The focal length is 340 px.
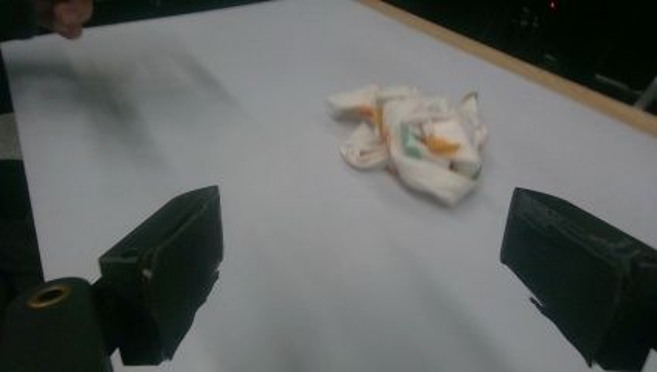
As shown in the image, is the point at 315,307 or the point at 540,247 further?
the point at 315,307

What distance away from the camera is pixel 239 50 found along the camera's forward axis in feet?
1.404

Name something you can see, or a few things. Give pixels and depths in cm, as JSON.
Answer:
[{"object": "cloth", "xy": [416, 138], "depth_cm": 24.1}]

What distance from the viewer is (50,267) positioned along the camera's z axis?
20.1cm

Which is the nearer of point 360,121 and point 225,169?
point 225,169

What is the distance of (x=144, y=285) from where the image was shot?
5.9 centimetres

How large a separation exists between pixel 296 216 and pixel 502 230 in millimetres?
146

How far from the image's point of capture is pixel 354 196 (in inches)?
10.07

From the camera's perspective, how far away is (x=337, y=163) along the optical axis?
281 mm

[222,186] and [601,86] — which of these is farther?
[601,86]

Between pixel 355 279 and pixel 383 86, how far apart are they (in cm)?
24.7

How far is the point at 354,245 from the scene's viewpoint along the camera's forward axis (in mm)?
223

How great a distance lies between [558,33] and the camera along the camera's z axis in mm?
1563

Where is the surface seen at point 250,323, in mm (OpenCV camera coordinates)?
(-42, 75, 183)

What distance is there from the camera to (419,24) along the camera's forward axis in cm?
56.5

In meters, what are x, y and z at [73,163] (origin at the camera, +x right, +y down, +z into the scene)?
(-0.203, -0.017, 0.266)

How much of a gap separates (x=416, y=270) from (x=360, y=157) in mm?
102

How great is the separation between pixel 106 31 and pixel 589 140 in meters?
0.594
